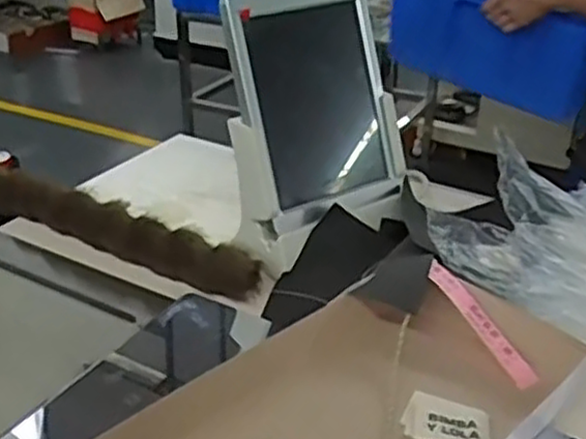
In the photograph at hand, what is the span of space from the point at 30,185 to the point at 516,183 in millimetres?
454

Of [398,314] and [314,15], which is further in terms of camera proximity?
[314,15]

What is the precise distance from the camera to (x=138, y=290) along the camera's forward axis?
2.120 feet

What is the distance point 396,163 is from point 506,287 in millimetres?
175

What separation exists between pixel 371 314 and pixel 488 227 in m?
0.131

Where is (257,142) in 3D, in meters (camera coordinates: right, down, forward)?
(-0.029, -0.063, 0.630)

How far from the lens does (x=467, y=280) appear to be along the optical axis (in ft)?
1.938

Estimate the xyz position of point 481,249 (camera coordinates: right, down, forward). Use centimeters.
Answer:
(15.3, 2.4, 62.8)

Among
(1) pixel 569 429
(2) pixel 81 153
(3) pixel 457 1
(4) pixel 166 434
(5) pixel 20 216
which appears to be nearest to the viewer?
(4) pixel 166 434

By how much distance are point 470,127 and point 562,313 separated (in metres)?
2.199

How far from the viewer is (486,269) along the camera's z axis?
0.610 m

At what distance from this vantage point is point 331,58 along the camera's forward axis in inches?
25.94

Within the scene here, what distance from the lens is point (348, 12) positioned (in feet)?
2.160

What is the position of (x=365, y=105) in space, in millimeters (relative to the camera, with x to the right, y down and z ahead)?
(65, -102, 683)

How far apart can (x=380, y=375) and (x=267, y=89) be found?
0.813 feet

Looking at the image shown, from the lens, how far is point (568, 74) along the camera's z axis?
1.155 metres

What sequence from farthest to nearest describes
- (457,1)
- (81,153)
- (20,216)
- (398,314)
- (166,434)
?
(81,153), (457,1), (20,216), (398,314), (166,434)

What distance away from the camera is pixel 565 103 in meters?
1.231

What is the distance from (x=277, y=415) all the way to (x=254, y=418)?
0.054 ft

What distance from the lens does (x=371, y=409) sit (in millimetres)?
517

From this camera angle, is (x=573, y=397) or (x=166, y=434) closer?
(x=166, y=434)

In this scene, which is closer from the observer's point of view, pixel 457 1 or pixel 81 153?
pixel 457 1

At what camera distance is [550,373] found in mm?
538
